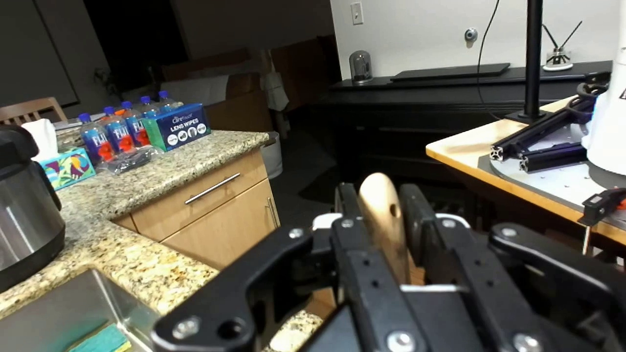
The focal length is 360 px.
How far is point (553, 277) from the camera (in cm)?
10.8
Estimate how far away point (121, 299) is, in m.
0.629
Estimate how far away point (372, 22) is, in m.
1.968
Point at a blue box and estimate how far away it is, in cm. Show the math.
Pixel: (179, 126)
Endpoints: (149, 137), (205, 118)
Size in the image = √((205 − 149)² + (137 − 118)²) = 59 px
True size ≈ 19.9 cm
Depth = focal length × true size / size in the image = 360 × 19.9 / 59 = 121.4 cm
